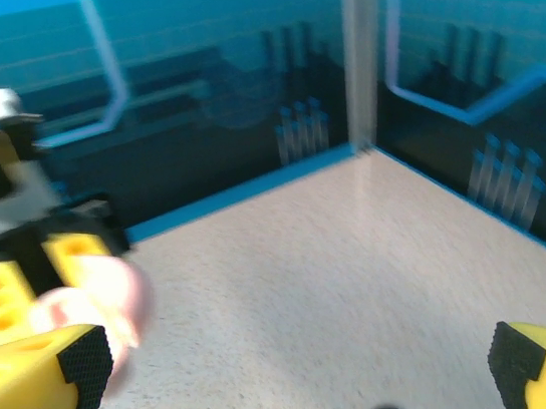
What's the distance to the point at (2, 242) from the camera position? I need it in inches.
8.0 inches
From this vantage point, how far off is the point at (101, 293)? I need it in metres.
0.155 metres
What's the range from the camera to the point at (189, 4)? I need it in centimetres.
67.2 centimetres
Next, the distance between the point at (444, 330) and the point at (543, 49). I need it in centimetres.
41.1 centimetres
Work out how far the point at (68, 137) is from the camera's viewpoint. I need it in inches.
27.2 inches
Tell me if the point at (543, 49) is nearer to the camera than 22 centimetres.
no
